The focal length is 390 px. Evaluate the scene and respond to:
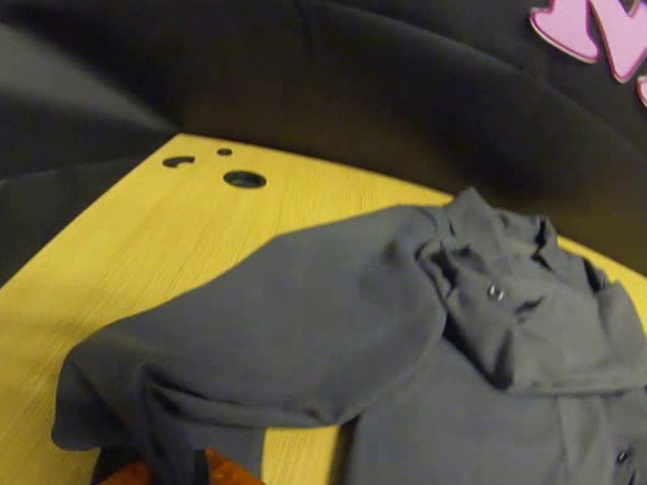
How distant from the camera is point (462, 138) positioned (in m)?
0.505

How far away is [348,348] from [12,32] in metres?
0.593

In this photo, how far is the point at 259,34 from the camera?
1.359 feet

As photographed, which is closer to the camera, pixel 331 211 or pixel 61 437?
pixel 61 437

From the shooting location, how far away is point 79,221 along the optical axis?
321mm

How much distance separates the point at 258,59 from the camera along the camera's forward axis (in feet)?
1.457

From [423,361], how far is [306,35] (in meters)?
0.409

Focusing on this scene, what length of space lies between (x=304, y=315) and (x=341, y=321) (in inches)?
1.12

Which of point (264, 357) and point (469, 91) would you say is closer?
point (264, 357)

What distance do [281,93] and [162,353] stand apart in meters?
0.420

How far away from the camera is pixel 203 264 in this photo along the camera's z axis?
1.025ft

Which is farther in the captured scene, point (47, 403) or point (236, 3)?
point (236, 3)

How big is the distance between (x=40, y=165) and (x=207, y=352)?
18.16 inches

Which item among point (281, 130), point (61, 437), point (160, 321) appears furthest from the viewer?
point (281, 130)

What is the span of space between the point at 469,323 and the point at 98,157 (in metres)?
0.541

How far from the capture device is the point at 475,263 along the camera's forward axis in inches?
13.71

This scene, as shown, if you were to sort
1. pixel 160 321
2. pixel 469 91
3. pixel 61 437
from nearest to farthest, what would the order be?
1. pixel 61 437
2. pixel 160 321
3. pixel 469 91

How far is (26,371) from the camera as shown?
0.167 meters

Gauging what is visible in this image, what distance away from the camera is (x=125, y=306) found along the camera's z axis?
245mm

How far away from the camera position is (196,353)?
8.12 inches

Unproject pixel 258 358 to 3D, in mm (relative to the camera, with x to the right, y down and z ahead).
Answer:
(-37, 80, 223)

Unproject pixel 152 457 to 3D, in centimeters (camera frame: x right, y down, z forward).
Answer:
(-5.5, 8.8, 10.9)

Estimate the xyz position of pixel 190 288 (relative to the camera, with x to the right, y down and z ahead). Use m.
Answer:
(-0.101, 0.040, 0.281)
